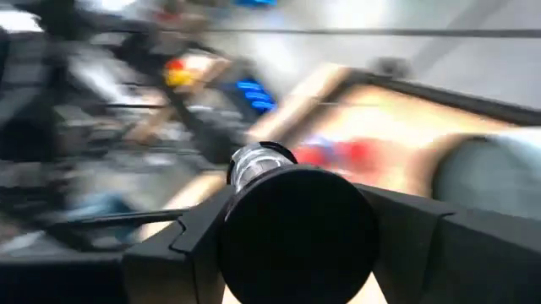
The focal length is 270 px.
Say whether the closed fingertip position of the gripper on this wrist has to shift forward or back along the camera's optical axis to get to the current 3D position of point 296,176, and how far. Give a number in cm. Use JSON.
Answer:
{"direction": "back", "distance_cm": 3.3}

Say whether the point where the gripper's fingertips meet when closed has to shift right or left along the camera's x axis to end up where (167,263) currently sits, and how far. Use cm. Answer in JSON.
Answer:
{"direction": "left", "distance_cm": 2.9}

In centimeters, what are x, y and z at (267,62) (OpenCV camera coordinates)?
(-4.0, -127.5, 389.7)

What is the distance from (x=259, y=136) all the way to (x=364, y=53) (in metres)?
2.225

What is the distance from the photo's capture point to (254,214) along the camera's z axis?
0.243 ft

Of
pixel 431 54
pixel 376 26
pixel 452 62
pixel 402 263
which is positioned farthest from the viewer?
pixel 376 26

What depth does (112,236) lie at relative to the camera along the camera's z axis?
63.8 centimetres

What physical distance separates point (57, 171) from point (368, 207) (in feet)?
0.808

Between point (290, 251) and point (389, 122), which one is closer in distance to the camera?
point (290, 251)

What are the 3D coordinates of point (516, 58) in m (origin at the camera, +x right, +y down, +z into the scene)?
(1.441, -0.545, 1.591)

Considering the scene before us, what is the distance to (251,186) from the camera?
0.246ft

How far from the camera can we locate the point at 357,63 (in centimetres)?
255.0

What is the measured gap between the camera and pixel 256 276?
75 mm

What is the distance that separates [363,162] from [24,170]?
433 mm

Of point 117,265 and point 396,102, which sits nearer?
point 117,265

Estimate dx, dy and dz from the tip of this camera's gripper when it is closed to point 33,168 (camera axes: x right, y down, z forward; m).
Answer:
(-0.196, -0.005, 0.104)

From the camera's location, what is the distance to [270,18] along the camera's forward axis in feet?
16.213

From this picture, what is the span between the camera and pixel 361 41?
9.186ft

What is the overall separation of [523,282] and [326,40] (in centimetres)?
359.6

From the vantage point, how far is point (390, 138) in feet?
1.653

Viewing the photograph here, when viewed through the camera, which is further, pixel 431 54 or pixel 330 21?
pixel 330 21

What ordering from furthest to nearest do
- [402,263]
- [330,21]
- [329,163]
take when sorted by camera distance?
[330,21]
[329,163]
[402,263]

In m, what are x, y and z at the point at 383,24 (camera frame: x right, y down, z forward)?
(1.133, -1.273, 2.734)

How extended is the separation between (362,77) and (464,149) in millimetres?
461

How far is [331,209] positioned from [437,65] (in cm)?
229.7

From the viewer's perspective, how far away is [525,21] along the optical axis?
5.668 feet

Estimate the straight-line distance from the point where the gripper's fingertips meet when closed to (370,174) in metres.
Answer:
0.402
